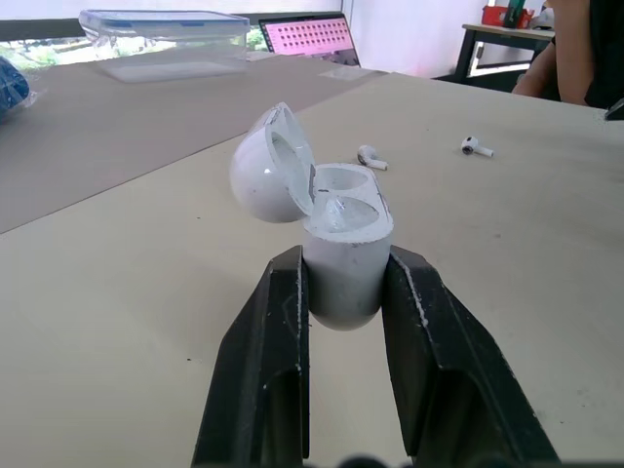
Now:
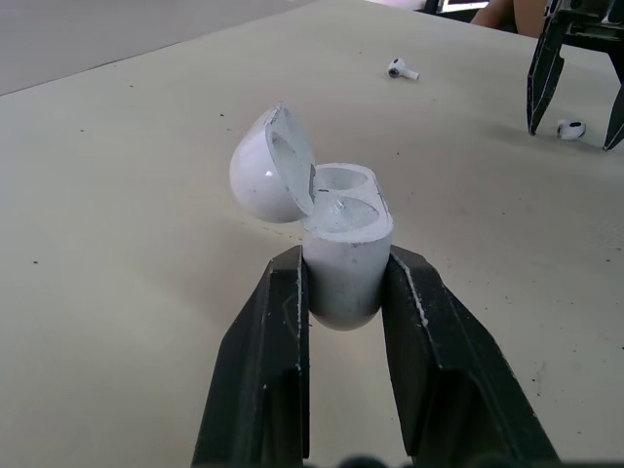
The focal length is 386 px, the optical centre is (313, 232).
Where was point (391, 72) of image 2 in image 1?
[465, 149]
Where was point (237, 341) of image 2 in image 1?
on the gripper
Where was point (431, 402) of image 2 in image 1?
on the gripper
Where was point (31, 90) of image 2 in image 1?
[146, 178]
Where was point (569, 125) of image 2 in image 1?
out of view
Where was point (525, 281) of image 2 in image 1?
out of view
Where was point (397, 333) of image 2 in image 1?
on the gripper
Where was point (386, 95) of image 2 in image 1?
[467, 172]
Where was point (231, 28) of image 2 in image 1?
[304, 110]
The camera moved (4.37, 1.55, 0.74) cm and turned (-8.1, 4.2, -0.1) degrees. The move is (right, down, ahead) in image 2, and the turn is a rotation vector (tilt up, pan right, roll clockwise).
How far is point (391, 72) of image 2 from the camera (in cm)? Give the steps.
Same point in image 1: (465, 149)
Lens distortion: small
Without the rotation = (465, 149) rotated by (8.1, -4.2, 0.1) degrees = (439, 93)
Shift in x = 439 - 391 = 48 px
Pixels from centre = 439 - 313 = 126 px
Depth = (focal length * move right - pixels from centre * move ahead) / shift = (386 * 4.37 - 126 * 0.74) / 48 = (1686.82 - 93.24) / 48 = 1593.58 / 48 = 33.2 cm
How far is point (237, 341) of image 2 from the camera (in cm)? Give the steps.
Same point in image 1: it moves with the camera, so can't triangulate
Estimated depth ~ 6.6 cm
